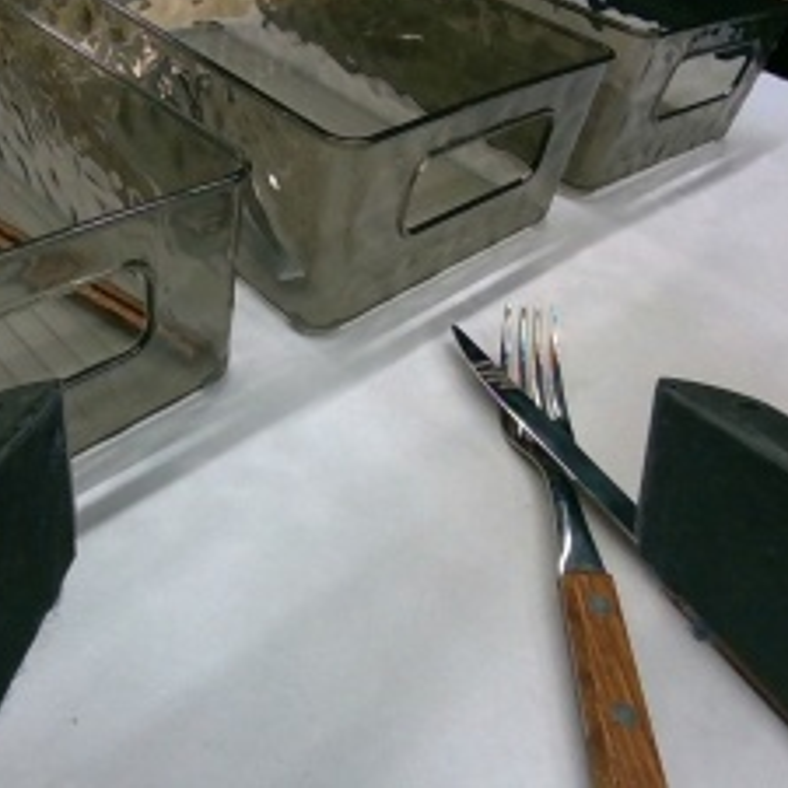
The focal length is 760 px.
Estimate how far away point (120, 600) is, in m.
0.190
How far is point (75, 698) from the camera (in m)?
0.172
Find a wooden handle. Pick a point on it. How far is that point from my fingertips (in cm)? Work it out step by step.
Where the fingertips would meet: pixel (361, 418), depth ≈ 11.4 cm
Wooden handle: pixel (628, 744), depth ≈ 16.8 cm
Forward = object depth − fingertip depth = 16.8 − 11.4 = 5.4 cm
Right of the fingertips ≈ 6.4 cm
Down from the fingertips ≈ 7.6 cm
Straight-line distance = √(forward² + right² + down²) = √(5.4² + 6.4² + 7.6²) = 11.3 cm
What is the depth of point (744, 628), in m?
0.080
